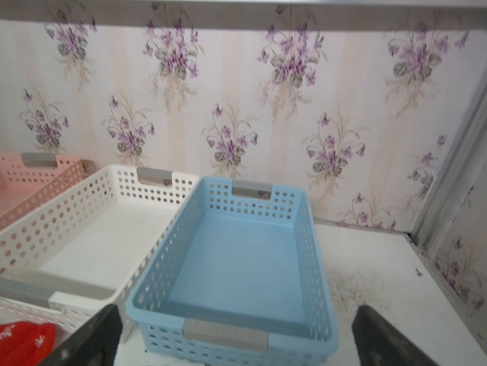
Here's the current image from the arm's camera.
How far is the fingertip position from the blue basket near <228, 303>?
26.0 centimetres
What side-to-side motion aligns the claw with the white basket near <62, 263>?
left 27.6 centimetres
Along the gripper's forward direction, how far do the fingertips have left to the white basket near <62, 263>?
22.2 centimetres
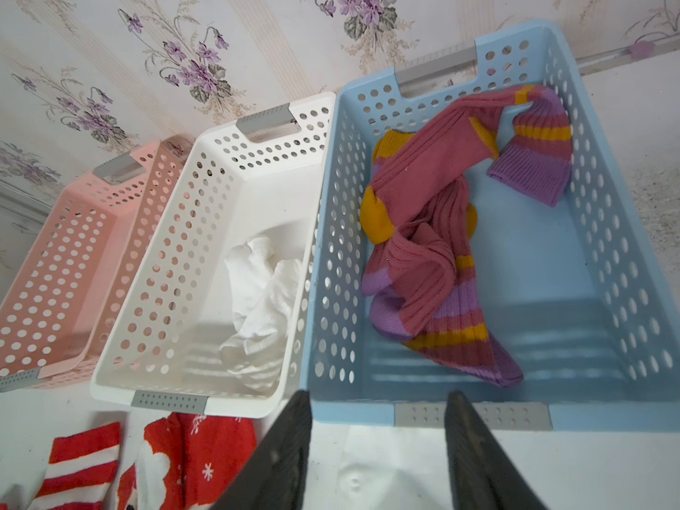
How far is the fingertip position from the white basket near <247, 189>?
41.8 centimetres
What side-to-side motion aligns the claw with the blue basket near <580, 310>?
right 15.6 centimetres
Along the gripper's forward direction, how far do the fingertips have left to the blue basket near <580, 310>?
12.4 centimetres
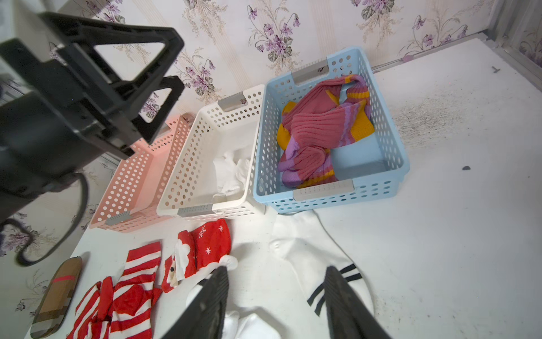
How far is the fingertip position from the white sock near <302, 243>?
22.1 centimetres
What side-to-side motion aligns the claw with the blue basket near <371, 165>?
right 16.7 centimetres
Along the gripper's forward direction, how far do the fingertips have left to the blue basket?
23.3 centimetres
